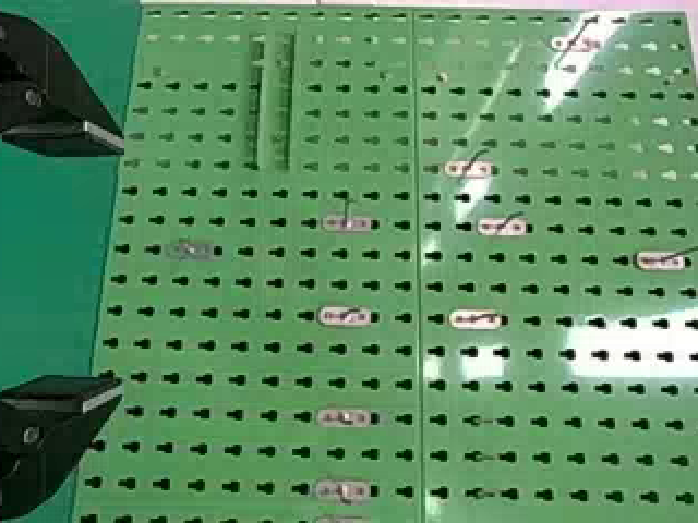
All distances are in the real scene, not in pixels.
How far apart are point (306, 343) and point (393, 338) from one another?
12.8 centimetres

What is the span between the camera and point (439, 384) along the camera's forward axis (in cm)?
69.4

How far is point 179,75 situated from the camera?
0.783 meters

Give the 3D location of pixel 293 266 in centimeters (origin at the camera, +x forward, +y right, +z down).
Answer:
(71.3, -8.5, 0.8)

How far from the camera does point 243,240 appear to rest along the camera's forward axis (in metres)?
0.719

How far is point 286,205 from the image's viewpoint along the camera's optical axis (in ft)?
2.413

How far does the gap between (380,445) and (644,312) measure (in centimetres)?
43.9

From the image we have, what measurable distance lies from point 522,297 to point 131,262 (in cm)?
59.1

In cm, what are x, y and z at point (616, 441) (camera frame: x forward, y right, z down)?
(67.4, 37.3, 25.2)

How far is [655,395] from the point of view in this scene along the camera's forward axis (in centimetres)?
68.9

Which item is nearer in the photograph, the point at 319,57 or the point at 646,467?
the point at 646,467

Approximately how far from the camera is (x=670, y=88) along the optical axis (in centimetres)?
83.1

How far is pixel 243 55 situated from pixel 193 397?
1.900 feet

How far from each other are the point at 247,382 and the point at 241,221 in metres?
0.253

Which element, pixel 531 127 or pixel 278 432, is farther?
pixel 531 127

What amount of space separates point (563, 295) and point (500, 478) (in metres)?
0.281

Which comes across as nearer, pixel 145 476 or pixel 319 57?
pixel 145 476

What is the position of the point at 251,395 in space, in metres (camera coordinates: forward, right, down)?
(0.667, -0.140, 0.192)

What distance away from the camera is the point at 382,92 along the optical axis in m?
0.799

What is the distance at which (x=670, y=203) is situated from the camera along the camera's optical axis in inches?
30.57

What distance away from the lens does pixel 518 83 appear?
818mm
